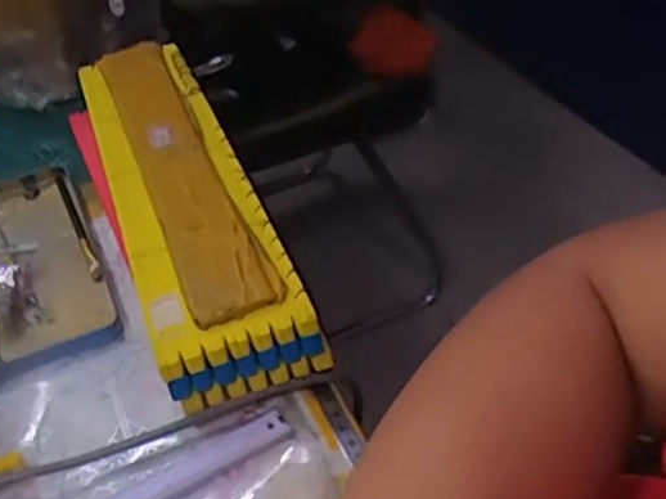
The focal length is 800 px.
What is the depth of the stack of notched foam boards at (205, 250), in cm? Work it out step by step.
Endpoints: (134, 45), (257, 392)
Actual span ≈ 23.5 cm
Span in pixels = √((257 - 134)² + (392 - 45)²) = 368 px
Distance from the camera = focal length · actual span / span in pixels = 800 · 23.5 / 368 = 51.1 cm
